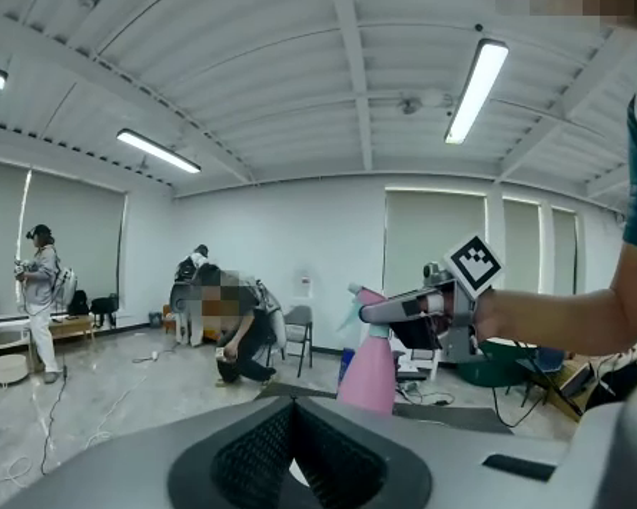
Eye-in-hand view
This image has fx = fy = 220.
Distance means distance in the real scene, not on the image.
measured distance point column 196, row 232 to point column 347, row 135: 10 ft
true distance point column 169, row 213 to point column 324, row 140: 12 ft
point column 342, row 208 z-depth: 11 ft
